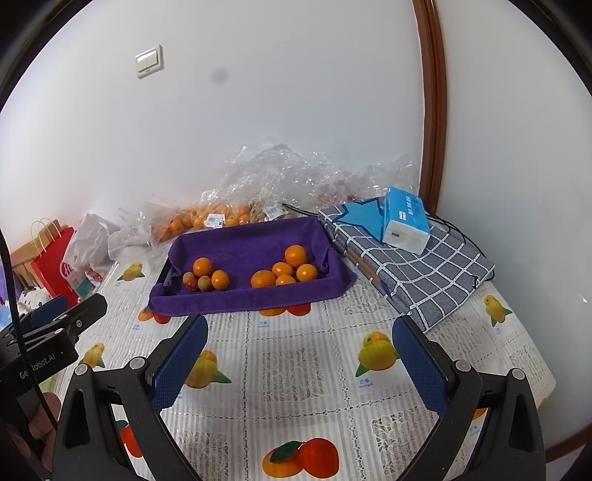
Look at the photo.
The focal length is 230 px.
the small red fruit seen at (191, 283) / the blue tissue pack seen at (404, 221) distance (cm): 40.8
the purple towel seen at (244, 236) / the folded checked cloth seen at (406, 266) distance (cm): 34.8
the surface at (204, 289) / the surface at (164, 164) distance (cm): 44.4
